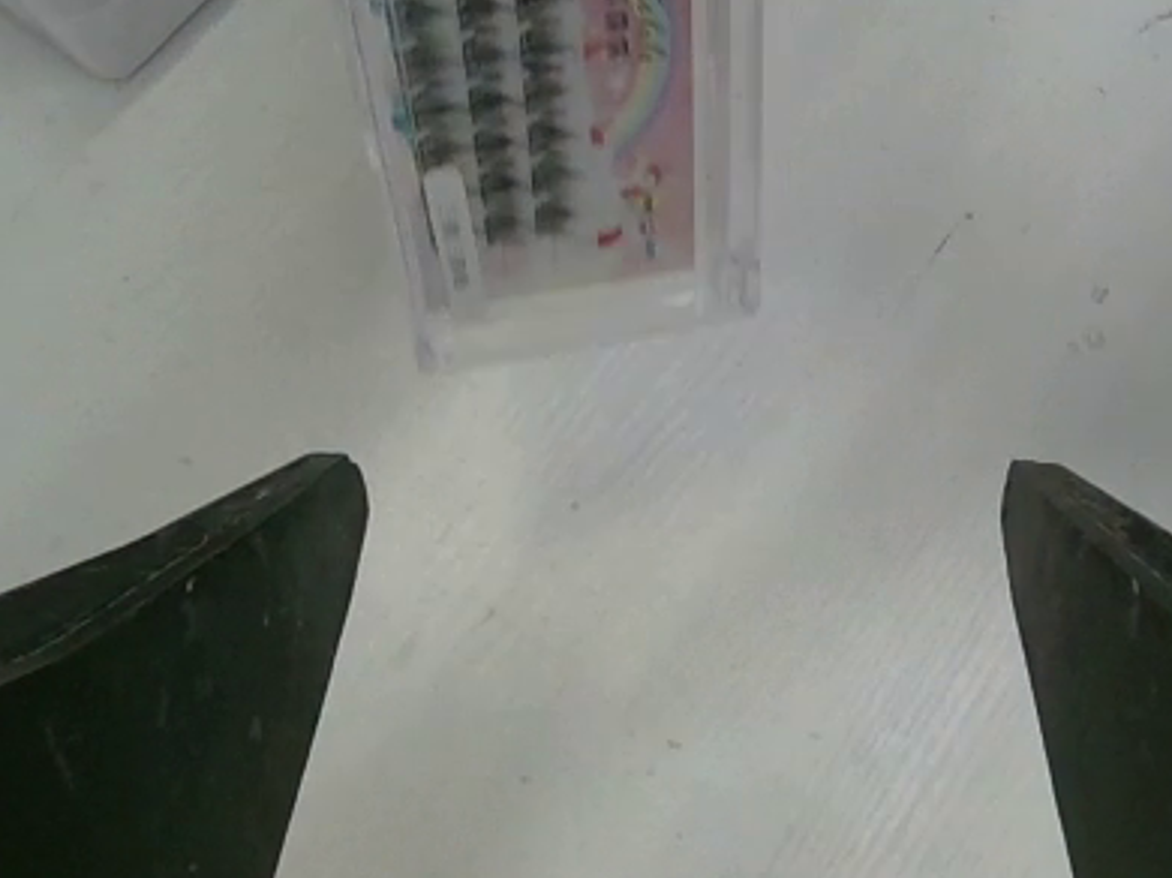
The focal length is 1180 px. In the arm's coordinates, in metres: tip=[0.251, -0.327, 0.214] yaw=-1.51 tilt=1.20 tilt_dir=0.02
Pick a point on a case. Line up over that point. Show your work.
Case: pixel (548, 73)
Going straight down, the gripper lands at: (631, 626)
Offset right in the picture ~ -0.020 m
Offset up in the picture ~ 0.063 m
Picture right, in the arm's axes = (cos(yaw), sin(yaw)) = (cos(-1.51), sin(-1.51)) = (0.061, -0.998)
Picture up, in the arm's axes = (-sin(yaw), cos(yaw)) = (0.998, 0.061)
Move = offset right * picture right + offset up * picture up = -0.020 * (0.061, -0.998) + 0.063 * (0.998, 0.061) = (0.062, 0.024) m
Target = tip + move = (0.251, -0.327) + (0.062, 0.024) = (0.313, -0.303) m
Length of the move = sqrt(0.062**2 + 0.024**2) = 0.066 m
Already lined up (within 0.02 m)? 0.066 >= 0.02, so no
